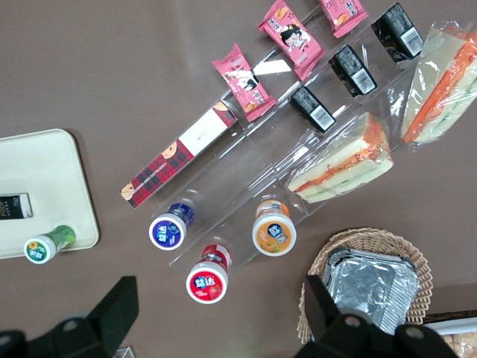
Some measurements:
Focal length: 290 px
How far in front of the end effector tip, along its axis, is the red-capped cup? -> The axial distance from the jaws to the red-capped cup is 21.5 centimeters.
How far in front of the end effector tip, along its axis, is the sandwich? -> The axial distance from the jaws to the sandwich is 19.1 centimeters.
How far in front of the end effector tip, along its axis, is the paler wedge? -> The axial distance from the jaws to the paler wedge is 19.1 centimeters.
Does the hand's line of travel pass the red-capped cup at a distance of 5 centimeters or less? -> No.
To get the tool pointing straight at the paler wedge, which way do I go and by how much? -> Lining the jaws up with the paler wedge requires a translation of 13.0 centimeters to the right and 5.1 centimeters up.
